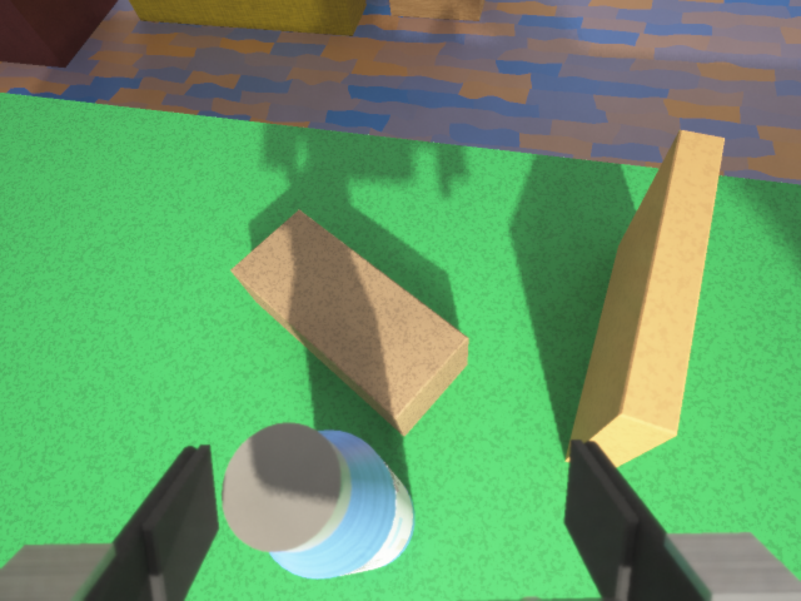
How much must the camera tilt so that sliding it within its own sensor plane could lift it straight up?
62°
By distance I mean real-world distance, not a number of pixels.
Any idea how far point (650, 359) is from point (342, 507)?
116mm
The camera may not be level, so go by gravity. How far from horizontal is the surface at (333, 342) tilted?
0°
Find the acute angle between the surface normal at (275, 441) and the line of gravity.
0°
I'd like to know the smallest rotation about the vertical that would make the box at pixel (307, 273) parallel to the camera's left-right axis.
42°
